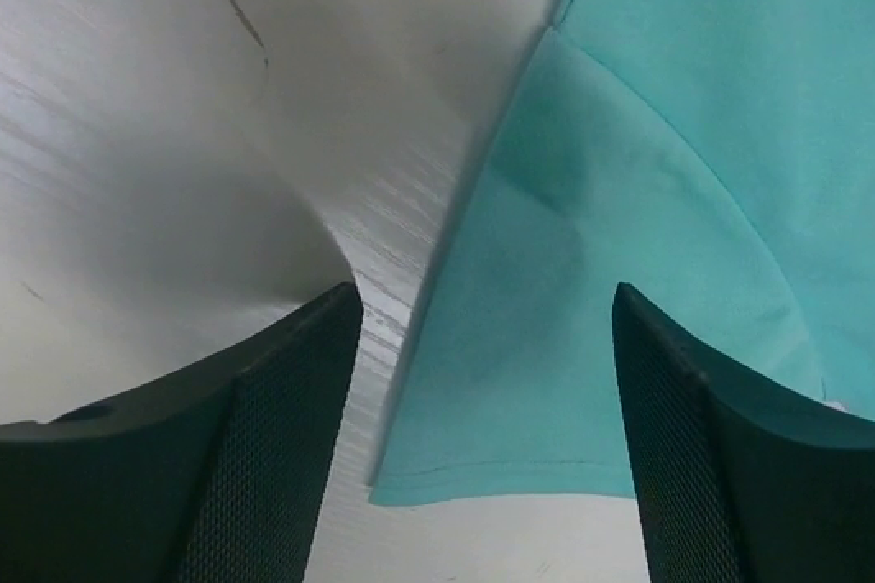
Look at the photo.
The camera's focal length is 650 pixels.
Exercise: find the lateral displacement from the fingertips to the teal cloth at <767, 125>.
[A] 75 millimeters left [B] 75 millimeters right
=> [B]
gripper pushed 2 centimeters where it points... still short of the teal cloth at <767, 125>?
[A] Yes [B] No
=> [A]
